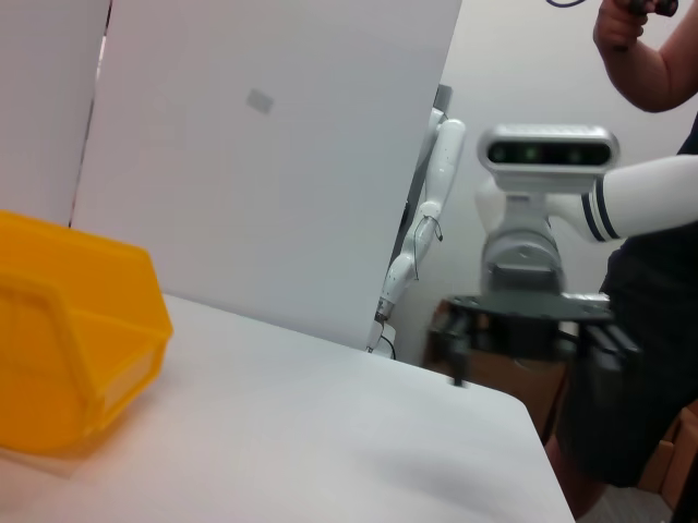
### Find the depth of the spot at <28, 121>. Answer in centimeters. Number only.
67.9

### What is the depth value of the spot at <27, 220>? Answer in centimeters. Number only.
51.9

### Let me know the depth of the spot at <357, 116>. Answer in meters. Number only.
0.785

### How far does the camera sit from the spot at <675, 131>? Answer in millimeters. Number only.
2515

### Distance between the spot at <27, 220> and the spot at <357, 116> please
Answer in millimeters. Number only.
398

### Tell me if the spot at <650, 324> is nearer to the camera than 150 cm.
Yes

